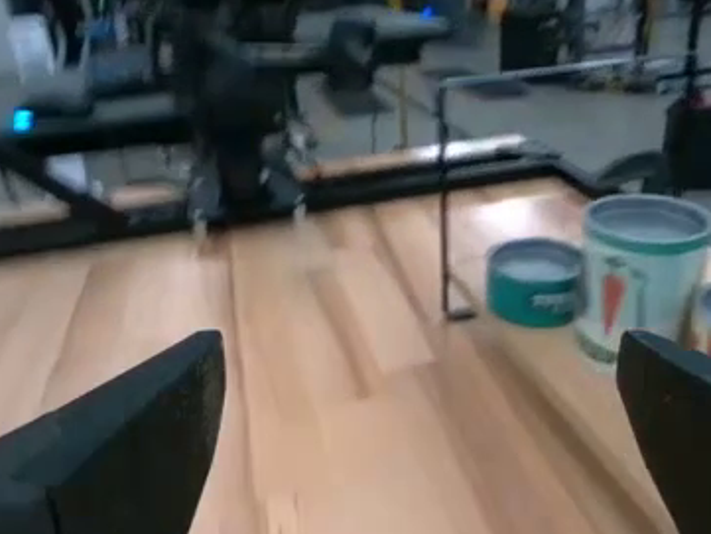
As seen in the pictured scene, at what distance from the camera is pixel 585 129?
3.068m

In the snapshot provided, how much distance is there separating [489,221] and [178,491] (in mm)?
601

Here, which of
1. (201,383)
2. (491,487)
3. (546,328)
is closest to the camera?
(201,383)

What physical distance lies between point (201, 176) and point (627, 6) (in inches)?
146.00

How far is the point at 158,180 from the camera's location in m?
0.840

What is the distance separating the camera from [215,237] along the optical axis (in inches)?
26.75

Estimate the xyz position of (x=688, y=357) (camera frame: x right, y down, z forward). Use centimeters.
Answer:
(4.8, 1.3, 9.2)

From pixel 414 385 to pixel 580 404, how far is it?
0.410 ft

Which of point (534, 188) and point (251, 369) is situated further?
point (534, 188)

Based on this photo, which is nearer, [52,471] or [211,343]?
[52,471]

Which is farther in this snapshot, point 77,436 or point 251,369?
point 251,369

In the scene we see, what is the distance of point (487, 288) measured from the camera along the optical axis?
420 millimetres

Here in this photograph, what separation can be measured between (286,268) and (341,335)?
131mm

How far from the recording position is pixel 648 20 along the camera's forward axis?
11.408ft

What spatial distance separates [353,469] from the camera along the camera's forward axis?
364mm

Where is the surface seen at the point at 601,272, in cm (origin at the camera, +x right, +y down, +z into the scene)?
(12.7, 0.3, 32.9)

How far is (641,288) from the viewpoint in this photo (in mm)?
313

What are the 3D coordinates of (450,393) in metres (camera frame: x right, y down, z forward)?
(0.062, 0.081, 0.418)

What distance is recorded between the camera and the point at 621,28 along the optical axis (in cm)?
369.1

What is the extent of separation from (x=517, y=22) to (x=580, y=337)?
153.34 inches

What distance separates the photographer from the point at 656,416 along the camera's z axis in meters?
0.096

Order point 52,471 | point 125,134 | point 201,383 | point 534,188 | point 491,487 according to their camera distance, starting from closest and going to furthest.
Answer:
point 52,471, point 201,383, point 491,487, point 534,188, point 125,134
